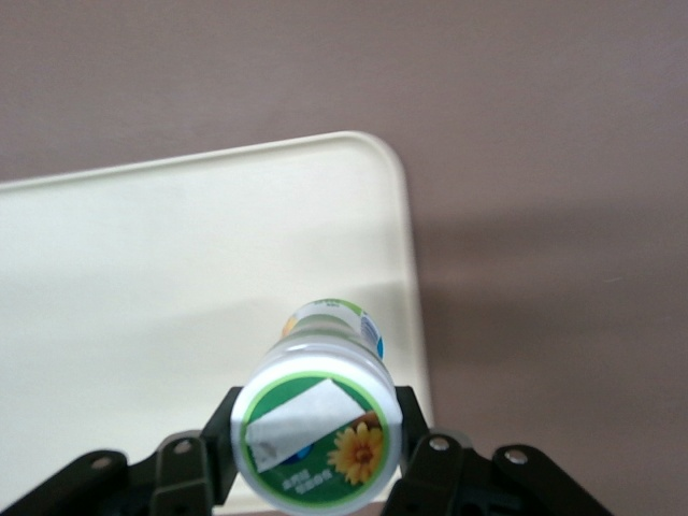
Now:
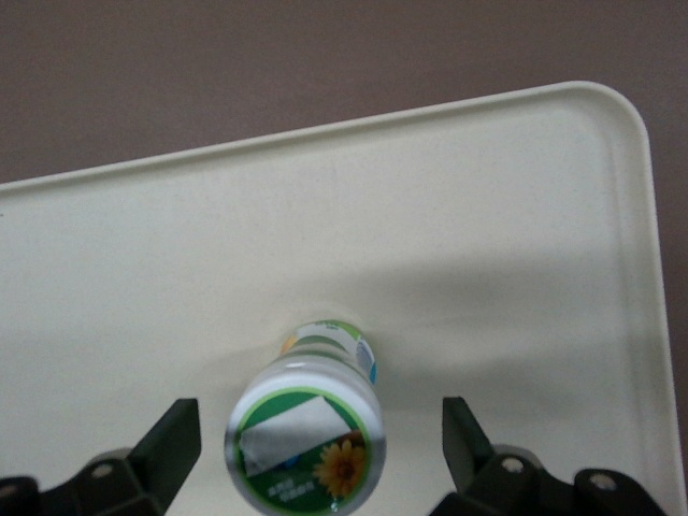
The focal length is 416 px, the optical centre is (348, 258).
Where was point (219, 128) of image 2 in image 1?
[95, 153]
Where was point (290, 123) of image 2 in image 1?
[148, 150]
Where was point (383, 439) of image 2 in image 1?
moved
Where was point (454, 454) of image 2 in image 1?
on the gripper
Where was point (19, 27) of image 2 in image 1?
out of view
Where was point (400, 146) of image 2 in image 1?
[231, 171]
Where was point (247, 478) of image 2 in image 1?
moved
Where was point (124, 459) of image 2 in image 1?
on the gripper
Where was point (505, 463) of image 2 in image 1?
on the gripper
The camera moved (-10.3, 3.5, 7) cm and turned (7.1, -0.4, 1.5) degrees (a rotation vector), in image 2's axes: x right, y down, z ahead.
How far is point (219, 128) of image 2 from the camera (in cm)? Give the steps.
Match in image 1: (95, 153)
Lens distortion: small
With the camera's turn undone = (95, 153) rotated by (-7.1, 0.4, -1.5) degrees = (103, 213)
Parallax in x = 103 − 219 = -116 px
Pixels from centre = 103 − 348 = -245 px
Depth = (focal length × move right − pixels from centre × move ahead) ÷ parallax = (416 × (-10.3) − (-245) × 7) ÷ (-116) = (-4284.8 − (-1715)) ÷ (-116) = -2569.8 ÷ (-116) = 22.2 cm
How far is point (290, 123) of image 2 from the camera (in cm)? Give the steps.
Match in image 1: (148, 150)
Lens distortion: small
With the camera's turn undone = (148, 150) rotated by (-7.1, 0.4, -1.5) degrees = (154, 209)
Parallax in x = 154 − 290 = -136 px
Pixels from centre = 154 − 348 = -194 px
Depth = (focal length × move right − pixels from centre × move ahead) ÷ parallax = (416 × (-10.3) − (-194) × 7) ÷ (-136) = (-4284.8 − (-1358)) ÷ (-136) = -2926.8 ÷ (-136) = 21.5 cm
